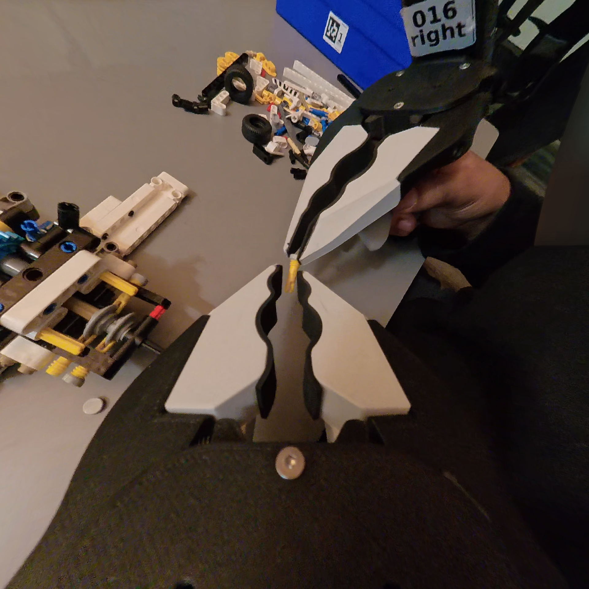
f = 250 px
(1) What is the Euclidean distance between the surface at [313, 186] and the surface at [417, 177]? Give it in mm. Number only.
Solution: 58
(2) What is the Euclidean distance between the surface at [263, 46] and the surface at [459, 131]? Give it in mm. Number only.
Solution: 376
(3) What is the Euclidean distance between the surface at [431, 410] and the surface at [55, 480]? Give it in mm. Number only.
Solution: 162
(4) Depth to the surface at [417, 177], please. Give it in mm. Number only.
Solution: 133
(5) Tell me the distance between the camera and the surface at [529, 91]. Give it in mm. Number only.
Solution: 1559
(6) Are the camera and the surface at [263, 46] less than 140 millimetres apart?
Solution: no
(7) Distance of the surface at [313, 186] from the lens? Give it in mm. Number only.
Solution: 151
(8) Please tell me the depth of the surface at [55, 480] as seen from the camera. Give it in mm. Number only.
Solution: 113
